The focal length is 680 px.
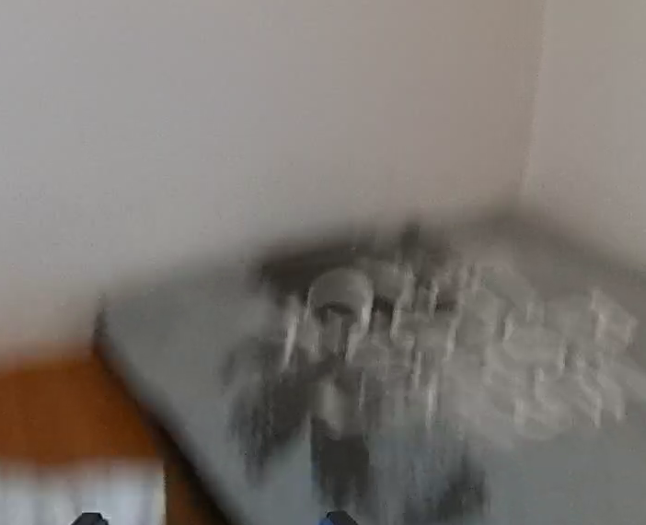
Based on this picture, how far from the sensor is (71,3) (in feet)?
1.034

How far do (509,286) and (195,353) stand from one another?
18.0 cm

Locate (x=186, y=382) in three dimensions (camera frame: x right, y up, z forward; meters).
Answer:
(-0.062, -0.054, 0.305)

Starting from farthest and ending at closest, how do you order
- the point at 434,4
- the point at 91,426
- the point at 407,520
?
1. the point at 434,4
2. the point at 91,426
3. the point at 407,520

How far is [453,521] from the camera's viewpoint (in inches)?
8.21

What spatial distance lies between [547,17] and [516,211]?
152 mm

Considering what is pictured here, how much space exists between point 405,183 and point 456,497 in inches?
11.44

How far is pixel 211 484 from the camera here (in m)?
0.254

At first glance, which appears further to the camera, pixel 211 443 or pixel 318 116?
pixel 318 116

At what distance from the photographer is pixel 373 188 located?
1.515ft

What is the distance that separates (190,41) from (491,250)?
0.225 metres

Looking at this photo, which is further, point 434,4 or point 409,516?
point 434,4

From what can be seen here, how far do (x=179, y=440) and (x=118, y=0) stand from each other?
8.79 inches

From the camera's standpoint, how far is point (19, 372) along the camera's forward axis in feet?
1.122

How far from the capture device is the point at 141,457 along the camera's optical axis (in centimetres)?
29.3

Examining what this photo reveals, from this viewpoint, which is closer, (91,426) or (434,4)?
(91,426)

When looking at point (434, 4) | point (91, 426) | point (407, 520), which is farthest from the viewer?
point (434, 4)

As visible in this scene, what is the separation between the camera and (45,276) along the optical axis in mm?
354

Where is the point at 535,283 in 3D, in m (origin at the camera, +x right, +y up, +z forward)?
(0.124, -0.009, 0.388)

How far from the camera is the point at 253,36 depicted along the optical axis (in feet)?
1.240

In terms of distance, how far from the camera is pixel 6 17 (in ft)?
0.981

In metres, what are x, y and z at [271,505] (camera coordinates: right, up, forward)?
(-0.018, -0.086, 0.235)

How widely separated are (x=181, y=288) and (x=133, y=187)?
0.204ft
